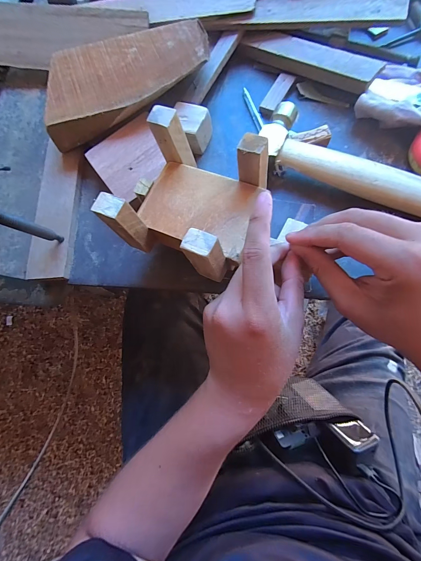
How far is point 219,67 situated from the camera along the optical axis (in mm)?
343

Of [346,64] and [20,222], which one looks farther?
[346,64]

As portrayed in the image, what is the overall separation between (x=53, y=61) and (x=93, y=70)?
0.059 m

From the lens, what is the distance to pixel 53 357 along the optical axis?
0.977 m

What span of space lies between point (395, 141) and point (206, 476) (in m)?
0.394

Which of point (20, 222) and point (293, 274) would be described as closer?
point (293, 274)

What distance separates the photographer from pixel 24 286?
0.283 m

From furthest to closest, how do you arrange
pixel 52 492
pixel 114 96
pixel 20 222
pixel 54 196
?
pixel 52 492 > pixel 54 196 > pixel 114 96 > pixel 20 222

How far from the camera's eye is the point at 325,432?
1.276ft

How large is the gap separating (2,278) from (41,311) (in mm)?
829

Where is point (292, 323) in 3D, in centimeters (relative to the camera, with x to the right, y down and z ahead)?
(6.4, 3.3, 21.6)

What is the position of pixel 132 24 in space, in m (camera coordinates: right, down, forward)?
(-0.099, -0.324, 0.345)

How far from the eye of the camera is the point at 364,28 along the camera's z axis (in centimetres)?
35.2

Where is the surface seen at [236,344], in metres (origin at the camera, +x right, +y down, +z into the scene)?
(0.018, 0.045, 0.196)

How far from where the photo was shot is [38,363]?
962mm

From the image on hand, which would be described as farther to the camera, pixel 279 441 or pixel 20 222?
pixel 279 441

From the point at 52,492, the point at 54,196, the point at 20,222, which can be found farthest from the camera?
the point at 52,492

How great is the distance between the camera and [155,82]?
11.55 inches

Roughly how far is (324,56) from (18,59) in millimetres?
401

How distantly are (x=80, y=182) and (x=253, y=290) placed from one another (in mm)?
276

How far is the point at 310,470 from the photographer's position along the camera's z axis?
34.1 cm

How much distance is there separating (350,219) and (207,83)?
0.262 metres

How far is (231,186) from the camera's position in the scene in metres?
0.247
